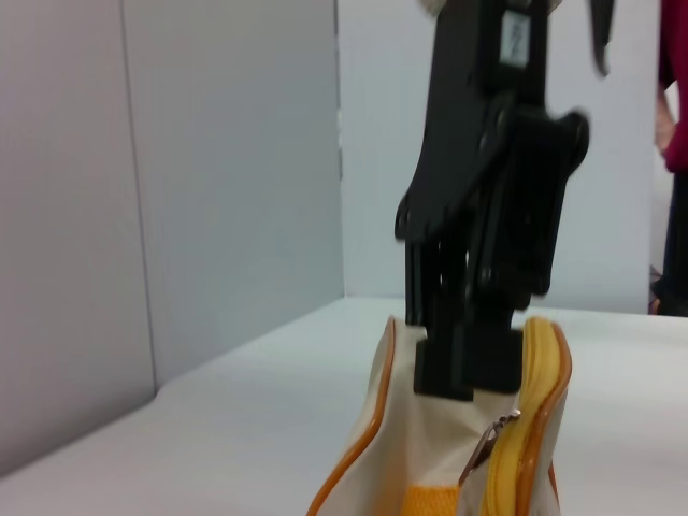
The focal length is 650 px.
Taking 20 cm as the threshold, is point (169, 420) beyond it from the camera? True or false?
True
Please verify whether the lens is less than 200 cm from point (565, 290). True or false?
True
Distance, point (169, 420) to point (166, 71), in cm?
Approximately 31.5 cm
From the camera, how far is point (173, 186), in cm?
Approximately 62.2 cm
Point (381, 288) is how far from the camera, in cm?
Approximately 94.4 cm
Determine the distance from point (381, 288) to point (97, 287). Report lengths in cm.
Approximately 48.0 cm
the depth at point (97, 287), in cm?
Approximately 54.2 cm
